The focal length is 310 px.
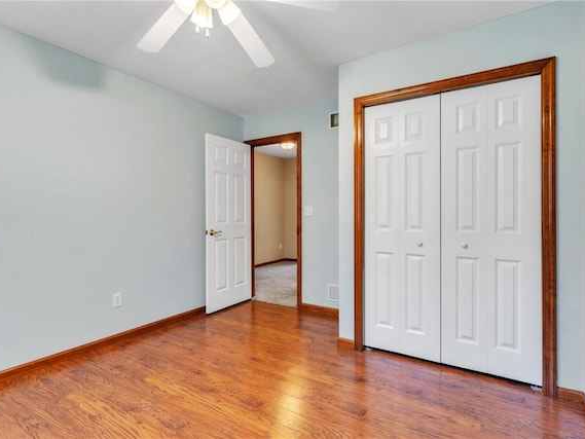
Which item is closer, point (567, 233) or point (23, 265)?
point (567, 233)

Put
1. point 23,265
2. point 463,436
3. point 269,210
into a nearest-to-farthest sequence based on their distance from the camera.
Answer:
point 463,436, point 23,265, point 269,210

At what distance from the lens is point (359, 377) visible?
2.09 m

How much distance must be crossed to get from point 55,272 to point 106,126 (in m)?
1.23

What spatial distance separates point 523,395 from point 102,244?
3.19 metres

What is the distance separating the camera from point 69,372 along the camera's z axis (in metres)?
2.21

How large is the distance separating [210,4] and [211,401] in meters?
2.15

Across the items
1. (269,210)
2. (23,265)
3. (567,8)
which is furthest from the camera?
(269,210)

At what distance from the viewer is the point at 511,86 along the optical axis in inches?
77.6

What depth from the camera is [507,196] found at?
199cm

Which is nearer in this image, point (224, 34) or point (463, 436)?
point (463, 436)

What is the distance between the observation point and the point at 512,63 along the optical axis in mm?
1950

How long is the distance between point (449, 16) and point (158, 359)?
3129mm

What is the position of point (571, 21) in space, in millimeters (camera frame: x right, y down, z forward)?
(1624, -1155, 1796)

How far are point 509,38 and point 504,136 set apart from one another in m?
0.61

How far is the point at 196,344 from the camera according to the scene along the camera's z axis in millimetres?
2672

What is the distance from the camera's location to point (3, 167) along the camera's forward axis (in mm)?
2111

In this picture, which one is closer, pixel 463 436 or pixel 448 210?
pixel 463 436

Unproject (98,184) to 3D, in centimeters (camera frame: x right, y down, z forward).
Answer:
(-160, -29, 263)

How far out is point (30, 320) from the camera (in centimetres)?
223

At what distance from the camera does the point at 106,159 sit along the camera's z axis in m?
2.69

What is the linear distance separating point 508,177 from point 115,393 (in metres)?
2.80

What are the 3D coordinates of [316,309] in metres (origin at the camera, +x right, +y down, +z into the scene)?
(0.27, 1.03, 3.57)
